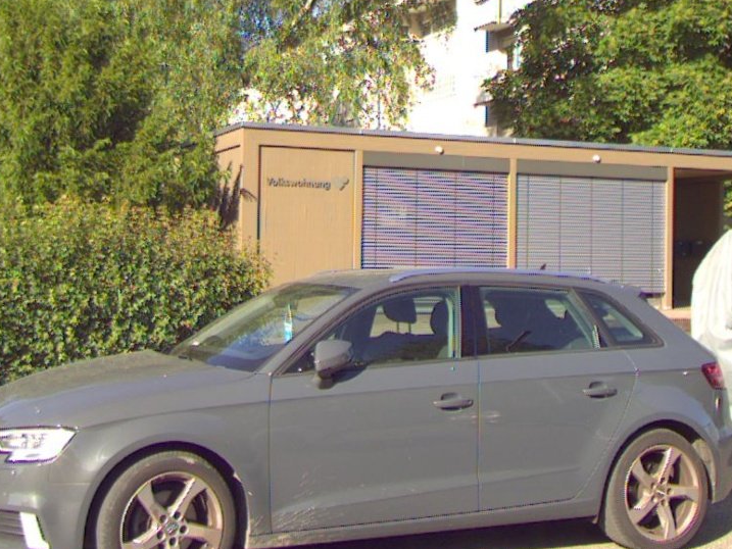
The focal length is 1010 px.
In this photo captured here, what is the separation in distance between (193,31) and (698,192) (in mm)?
10887

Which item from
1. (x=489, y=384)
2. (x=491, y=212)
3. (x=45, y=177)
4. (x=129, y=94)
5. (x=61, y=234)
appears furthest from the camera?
(x=491, y=212)

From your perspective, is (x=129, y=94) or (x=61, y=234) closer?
(x=61, y=234)

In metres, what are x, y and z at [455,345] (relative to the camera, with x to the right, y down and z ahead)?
(0.42, 0.33, 5.04)

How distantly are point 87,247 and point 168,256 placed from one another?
0.75 m

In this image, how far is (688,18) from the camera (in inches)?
927

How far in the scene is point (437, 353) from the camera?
499 centimetres

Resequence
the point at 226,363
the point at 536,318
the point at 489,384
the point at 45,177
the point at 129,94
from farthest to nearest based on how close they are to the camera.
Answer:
1. the point at 129,94
2. the point at 45,177
3. the point at 536,318
4. the point at 489,384
5. the point at 226,363

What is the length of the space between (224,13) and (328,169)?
6299mm

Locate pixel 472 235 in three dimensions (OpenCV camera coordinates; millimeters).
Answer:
(1667, -624, 16566)

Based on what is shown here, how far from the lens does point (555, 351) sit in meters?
5.26

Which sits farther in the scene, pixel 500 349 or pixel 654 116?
pixel 654 116

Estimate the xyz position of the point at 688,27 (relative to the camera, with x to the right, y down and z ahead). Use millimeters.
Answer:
(7316, -5507, 23970)

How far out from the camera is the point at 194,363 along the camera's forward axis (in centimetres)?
457

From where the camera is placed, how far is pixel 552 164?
17.2m

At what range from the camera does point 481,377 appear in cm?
502

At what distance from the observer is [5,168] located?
43.7ft

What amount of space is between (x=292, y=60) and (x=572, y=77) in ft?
29.2

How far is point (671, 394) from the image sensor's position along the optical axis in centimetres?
555

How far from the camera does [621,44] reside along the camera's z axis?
29.1 m

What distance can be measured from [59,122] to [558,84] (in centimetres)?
1594

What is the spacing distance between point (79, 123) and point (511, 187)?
7.10m

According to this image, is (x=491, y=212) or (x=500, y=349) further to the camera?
(x=491, y=212)
